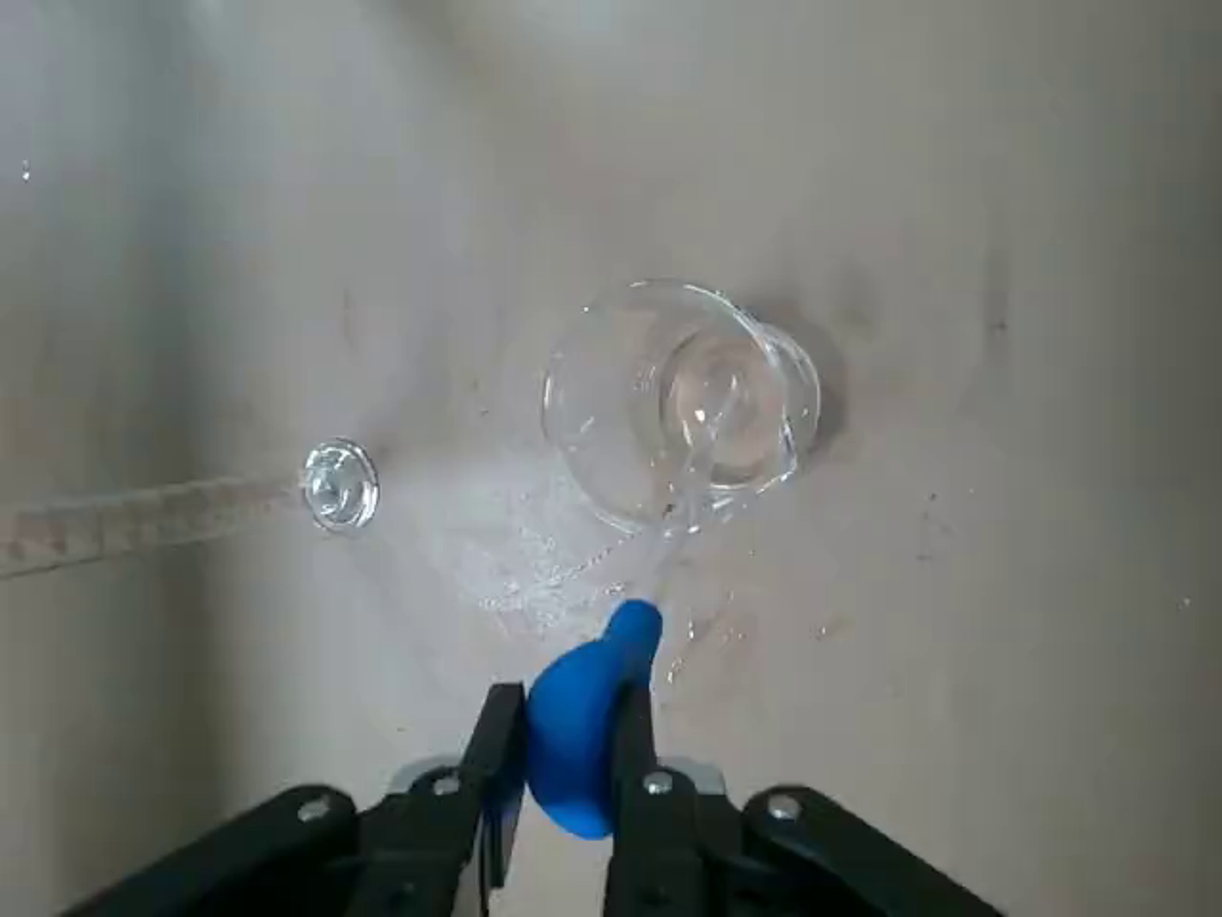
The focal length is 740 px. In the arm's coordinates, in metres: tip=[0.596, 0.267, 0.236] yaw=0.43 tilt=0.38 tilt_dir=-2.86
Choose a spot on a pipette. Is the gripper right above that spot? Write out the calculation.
Pipette: at (577, 734)
Going straight down, the gripper lands at: (573, 720)
Error right in the image ≈ 0.008 m
Error up in the image ≈ 0.005 m
Image right, in the arm's axes = (cos(yaw), sin(yaw)) = (cos(0.43), sin(0.43)) = (0.909, 0.417)
Image up, in the arm's axes = (-sin(yaw), cos(yaw)) = (-0.417, 0.909)
Move = error right × image right + error up × image up = 0.008 × (0.909, 0.417) + 0.005 × (-0.417, 0.909) = (0.005, 0.008) m
Target = tip + move = (0.596, 0.267) + (0.005, 0.008) = (0.601, 0.275) m
Distance to move = √(0.005² + 0.008²) = 0.009 m
Lined up (within 0.02 m)? 0.009 < 0.02, so yes
